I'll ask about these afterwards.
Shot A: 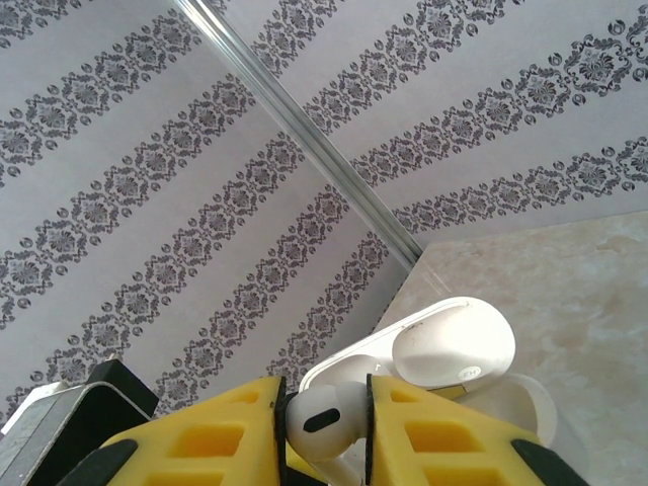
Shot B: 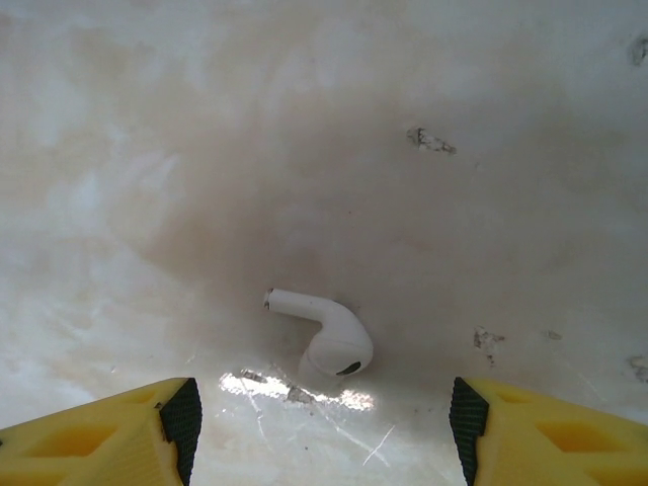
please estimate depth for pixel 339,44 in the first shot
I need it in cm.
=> 59.0 centimetres
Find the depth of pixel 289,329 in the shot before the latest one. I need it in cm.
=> 71.9 centimetres
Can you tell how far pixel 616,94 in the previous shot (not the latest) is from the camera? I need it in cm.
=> 42.7 centimetres
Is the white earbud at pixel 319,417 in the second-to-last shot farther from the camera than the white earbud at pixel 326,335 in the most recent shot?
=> nope
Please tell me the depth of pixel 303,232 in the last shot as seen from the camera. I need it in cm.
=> 11.4 centimetres
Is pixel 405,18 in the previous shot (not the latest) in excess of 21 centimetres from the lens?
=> yep
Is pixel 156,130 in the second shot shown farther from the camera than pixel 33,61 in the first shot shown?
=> nope
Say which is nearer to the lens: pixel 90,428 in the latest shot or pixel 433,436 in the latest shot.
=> pixel 90,428 in the latest shot
